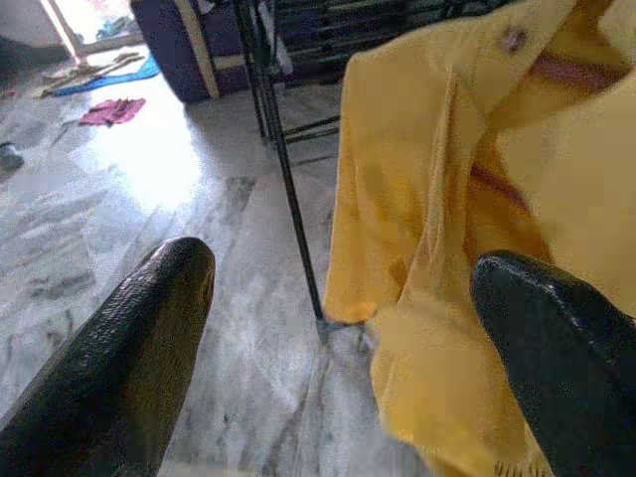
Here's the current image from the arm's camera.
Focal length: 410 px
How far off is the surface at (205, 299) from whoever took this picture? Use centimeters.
9.5

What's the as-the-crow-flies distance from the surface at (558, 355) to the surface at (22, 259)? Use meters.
1.405

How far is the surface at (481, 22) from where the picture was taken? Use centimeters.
18.3

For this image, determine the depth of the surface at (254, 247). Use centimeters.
109.5

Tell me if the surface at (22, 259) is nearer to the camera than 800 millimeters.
No.

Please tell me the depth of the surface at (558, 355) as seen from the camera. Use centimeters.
7.0

